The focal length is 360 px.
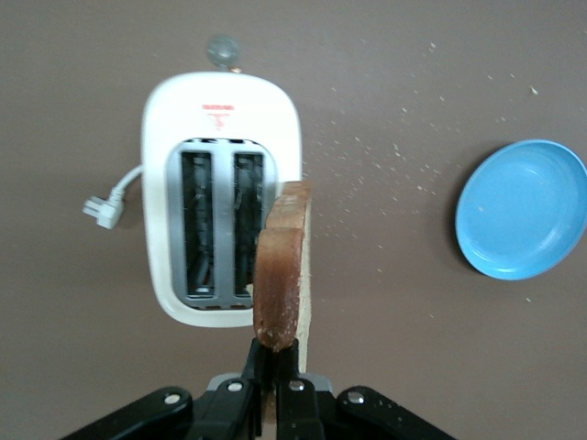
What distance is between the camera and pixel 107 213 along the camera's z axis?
0.412 m

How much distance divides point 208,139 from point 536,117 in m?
0.442

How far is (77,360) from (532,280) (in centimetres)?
67.8

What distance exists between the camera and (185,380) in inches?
20.45

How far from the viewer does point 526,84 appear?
45.9 centimetres

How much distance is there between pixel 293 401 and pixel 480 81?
1.569ft

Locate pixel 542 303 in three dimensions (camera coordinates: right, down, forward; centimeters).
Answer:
(38.9, 12.7, 55.7)

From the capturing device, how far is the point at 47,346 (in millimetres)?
478

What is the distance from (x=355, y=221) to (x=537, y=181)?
26.2 centimetres

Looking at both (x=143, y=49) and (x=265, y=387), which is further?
(x=143, y=49)

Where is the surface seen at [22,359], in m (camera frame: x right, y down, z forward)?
(-0.373, 0.185, 0.479)

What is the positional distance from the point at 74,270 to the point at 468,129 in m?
0.545

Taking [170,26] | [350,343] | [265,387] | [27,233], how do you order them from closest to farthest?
[265,387]
[170,26]
[27,233]
[350,343]

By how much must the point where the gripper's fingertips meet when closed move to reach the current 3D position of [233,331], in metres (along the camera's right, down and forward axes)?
(-0.080, 0.092, 0.343)

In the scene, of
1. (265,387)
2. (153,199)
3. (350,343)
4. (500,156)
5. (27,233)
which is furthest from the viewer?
(350,343)

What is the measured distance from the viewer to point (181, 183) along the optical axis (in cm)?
28.9

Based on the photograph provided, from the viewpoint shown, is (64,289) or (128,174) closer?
(128,174)

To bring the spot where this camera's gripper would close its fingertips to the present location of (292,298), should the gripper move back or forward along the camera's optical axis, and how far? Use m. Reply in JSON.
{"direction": "back", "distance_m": 0.019}

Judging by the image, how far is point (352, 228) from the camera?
0.485 metres

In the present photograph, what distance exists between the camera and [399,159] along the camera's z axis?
466 mm

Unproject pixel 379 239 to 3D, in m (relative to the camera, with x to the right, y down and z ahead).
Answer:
(0.115, 0.022, 0.494)

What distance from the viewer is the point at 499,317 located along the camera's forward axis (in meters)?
0.554

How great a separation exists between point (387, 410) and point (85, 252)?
1.497 feet

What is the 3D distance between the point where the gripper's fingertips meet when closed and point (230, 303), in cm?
16.5

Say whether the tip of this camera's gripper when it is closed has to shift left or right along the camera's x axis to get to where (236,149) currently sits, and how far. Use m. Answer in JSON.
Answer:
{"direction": "left", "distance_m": 0.038}

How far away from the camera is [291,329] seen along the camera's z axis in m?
0.146

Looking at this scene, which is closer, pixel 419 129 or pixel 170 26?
pixel 170 26
